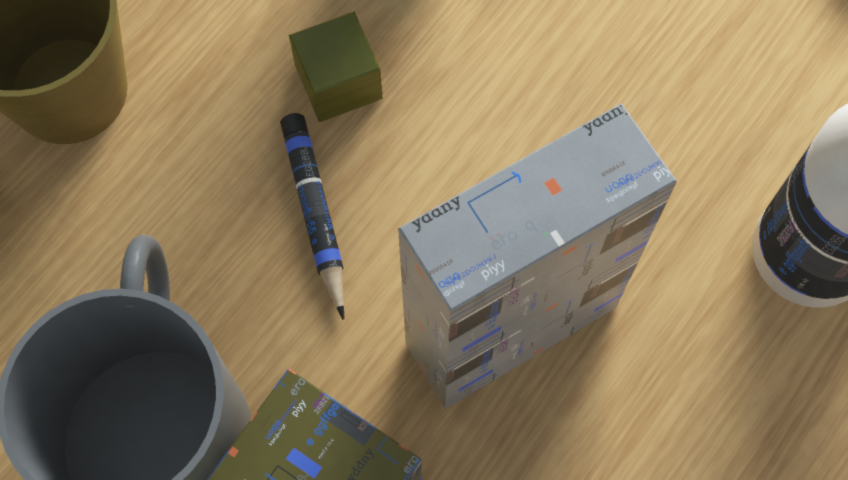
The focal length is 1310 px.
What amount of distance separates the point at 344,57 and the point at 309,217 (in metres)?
0.080

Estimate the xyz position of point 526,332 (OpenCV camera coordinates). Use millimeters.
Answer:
(44, 40, 569)

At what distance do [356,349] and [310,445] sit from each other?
0.096 m

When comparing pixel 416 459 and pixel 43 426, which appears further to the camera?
pixel 43 426

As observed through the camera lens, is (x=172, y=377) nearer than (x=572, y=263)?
No

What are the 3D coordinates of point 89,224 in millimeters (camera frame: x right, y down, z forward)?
(-166, -8, 653)

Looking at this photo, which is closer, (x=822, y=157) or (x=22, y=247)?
(x=822, y=157)

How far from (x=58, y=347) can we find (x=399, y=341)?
16.1cm

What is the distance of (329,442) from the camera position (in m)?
0.542

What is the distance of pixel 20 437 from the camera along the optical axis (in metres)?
0.539

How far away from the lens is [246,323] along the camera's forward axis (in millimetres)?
635

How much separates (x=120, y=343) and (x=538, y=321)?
0.633 feet

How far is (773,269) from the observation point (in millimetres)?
625

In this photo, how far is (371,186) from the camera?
25.93 inches

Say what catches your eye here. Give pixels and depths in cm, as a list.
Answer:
- cube [336,66]: 64.2 cm
- mug [119,386]: 62.1 cm

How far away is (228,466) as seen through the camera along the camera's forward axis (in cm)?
53.9

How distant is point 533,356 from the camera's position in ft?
2.060

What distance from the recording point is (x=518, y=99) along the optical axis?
0.674 meters
